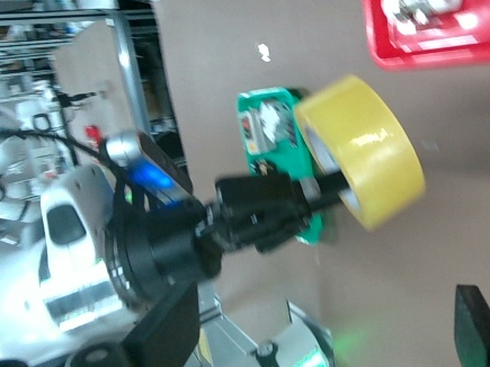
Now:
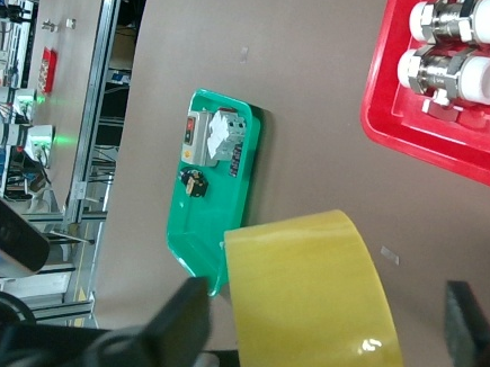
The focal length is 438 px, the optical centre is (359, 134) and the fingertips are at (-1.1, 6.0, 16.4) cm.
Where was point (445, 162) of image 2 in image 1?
[440, 60]
